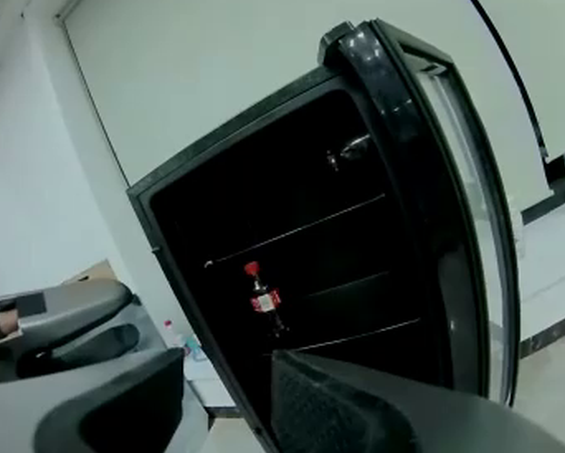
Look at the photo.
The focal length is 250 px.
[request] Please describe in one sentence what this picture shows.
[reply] The picture shows an open black mini fridge with a dark interior, seen from a camera near gripper fingers, with a red-capped bottle inside.
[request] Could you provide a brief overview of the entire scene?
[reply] A black refrigerator with a glass-panelled door stands open in front of a pale wall, and a bottle with a red cap and red label is visible within it. Dark and grey gripper parts occupy the lower edge of the view. The scene appears tilted, and a few other items are partly visible on the left.
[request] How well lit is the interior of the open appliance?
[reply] It is very dark.
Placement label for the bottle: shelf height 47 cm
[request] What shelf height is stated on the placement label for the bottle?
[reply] The stated shelf height is 47 cm.
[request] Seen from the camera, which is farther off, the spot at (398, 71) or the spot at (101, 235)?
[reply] The spot at (101, 235)
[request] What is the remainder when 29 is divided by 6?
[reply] The remainder is 5.
